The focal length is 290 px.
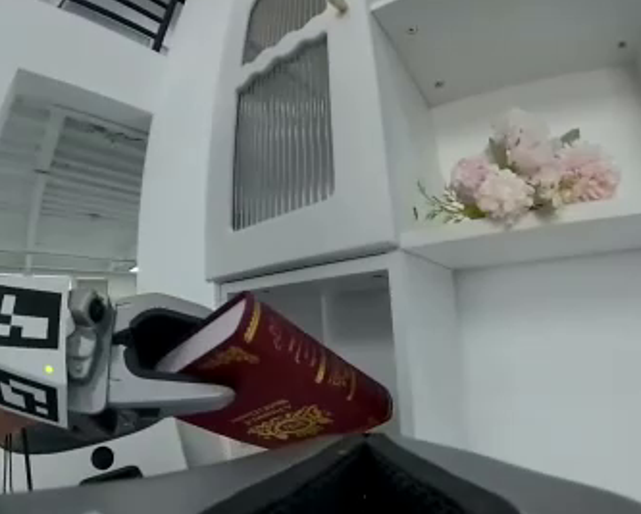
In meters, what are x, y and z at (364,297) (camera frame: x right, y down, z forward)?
(0.082, 0.075, 0.536)

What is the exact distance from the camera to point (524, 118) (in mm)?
210

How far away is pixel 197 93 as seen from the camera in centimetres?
111.8

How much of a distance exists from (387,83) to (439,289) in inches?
10.19

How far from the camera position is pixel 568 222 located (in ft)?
0.57

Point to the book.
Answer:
(272,380)

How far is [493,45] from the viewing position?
1.117ft

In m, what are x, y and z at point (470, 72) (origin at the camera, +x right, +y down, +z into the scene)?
(0.230, -0.309, 0.401)

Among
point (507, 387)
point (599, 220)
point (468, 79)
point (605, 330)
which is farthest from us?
point (468, 79)

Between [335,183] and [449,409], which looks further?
[449,409]

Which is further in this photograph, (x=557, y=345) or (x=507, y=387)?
(x=507, y=387)

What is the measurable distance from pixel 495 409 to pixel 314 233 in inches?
15.37

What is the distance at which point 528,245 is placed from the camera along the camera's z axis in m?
0.26

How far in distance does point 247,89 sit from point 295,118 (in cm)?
14.4

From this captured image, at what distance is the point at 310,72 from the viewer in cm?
35.7

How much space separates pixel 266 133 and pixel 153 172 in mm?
1188

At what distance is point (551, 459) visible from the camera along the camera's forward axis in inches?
11.74

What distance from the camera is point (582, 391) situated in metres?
0.29
